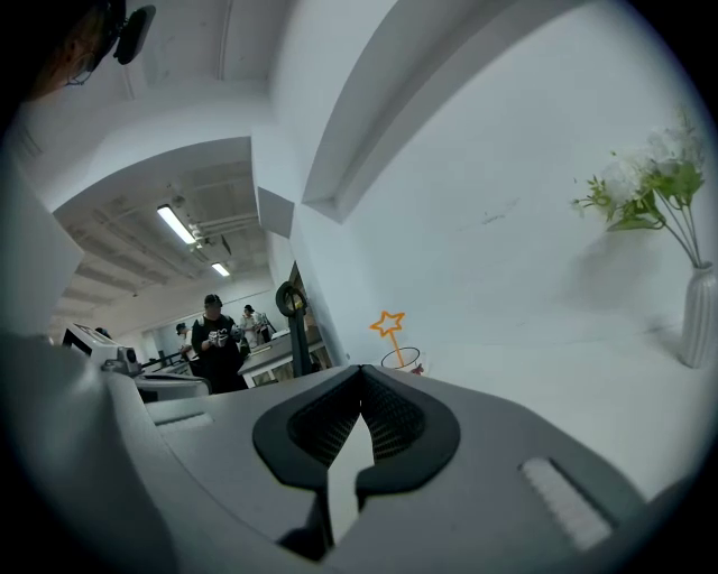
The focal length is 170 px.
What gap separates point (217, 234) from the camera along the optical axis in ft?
8.52

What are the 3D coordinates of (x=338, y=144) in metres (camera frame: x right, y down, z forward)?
(-0.075, -0.465, 0.466)

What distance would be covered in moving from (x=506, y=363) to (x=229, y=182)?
10.741 feet

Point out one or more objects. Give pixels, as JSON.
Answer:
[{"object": "star stick", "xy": [389, 326]}]

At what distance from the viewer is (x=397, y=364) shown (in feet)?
0.97

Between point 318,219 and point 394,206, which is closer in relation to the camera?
point 394,206

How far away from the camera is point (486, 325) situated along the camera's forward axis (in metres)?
0.34

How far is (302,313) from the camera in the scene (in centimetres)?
67.0

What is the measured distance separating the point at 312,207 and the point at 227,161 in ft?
2.85

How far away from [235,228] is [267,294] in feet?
8.68

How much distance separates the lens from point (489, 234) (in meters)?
0.29

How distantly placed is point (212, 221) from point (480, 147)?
11.751ft

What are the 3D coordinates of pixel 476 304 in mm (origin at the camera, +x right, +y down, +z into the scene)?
(276, 49, 359)

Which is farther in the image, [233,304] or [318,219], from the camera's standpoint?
[233,304]

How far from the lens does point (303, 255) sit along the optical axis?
0.81 meters

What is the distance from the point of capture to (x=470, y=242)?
0.33m

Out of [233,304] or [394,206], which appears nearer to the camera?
[394,206]

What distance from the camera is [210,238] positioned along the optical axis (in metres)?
2.64
